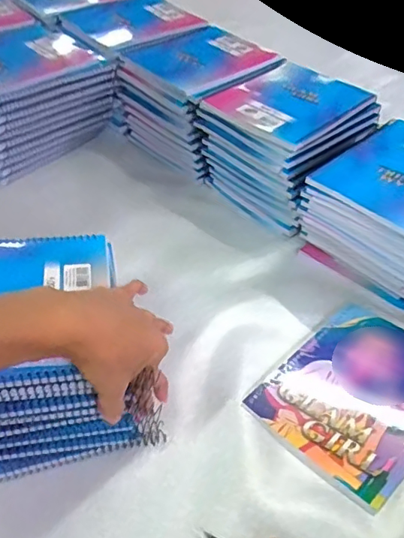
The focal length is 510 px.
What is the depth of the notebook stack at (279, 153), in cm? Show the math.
Endpoints: (352, 85), (251, 217)
Real size ≈ 23.2 cm
Apparent size = √((352 - 251)² + (217 - 85)²) = 166 px
Distance from the camera = focal length × real size / apparent size = 510 × 23.2 / 166 = 71.3 cm
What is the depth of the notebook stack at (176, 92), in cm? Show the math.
Endpoints: (222, 28), (141, 148)
Real size ≈ 22.0 cm
Apparent size = √((222 - 141)² + (148 - 28)²) = 145 px
Distance from the camera = focal length × real size / apparent size = 510 × 22.0 / 145 = 77.4 cm
